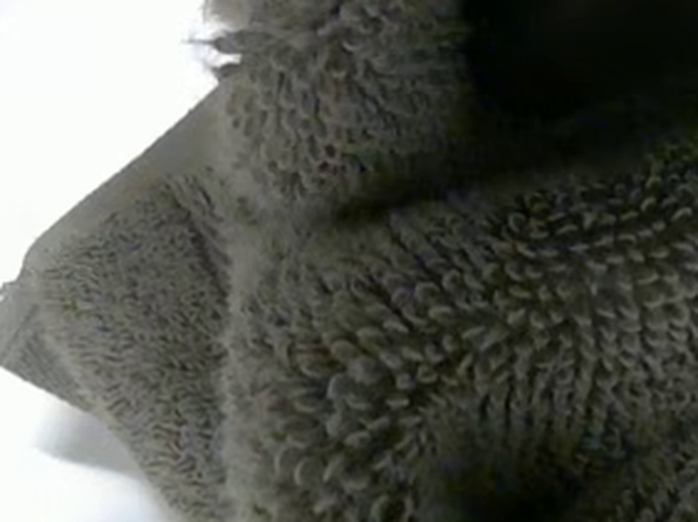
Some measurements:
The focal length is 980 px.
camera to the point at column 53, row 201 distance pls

0.404 m

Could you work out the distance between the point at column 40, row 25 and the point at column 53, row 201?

0.162 m

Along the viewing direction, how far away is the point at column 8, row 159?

0.439 m

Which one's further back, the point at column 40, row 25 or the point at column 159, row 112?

the point at column 40, row 25

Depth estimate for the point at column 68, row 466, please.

0.307 m

